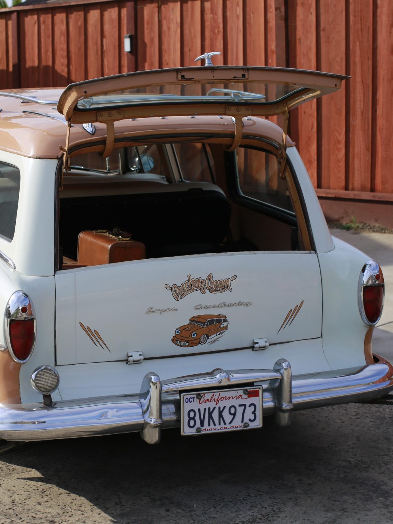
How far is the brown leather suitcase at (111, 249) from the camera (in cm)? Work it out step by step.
Endpoints: (77, 251), (145, 246)
True size ≈ 30.7 cm
Size in the image = √((145 - 77)² + (251 - 246)²) = 68 px
Focal length ≈ 850 px
Distance from the camera = focal length × true size / size in the image = 850 × 30.7 / 68 = 383.8 cm
